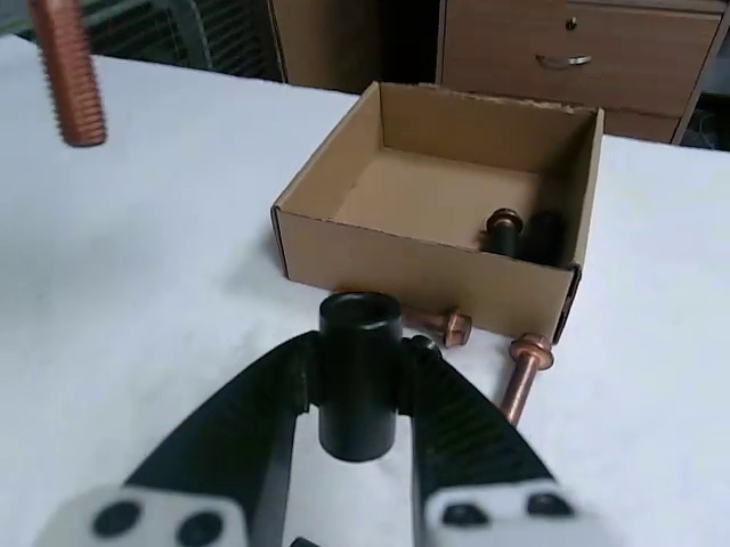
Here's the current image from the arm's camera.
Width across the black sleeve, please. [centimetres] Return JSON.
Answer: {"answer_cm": 2.1}
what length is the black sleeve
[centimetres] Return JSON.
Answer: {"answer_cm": 4.5}
